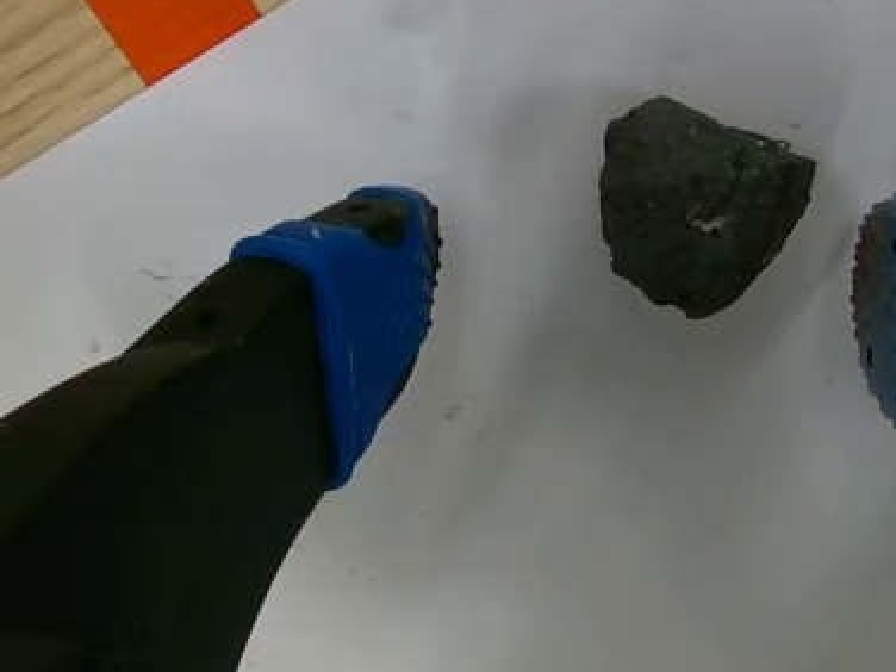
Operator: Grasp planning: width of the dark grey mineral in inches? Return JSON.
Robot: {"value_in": 0.9}
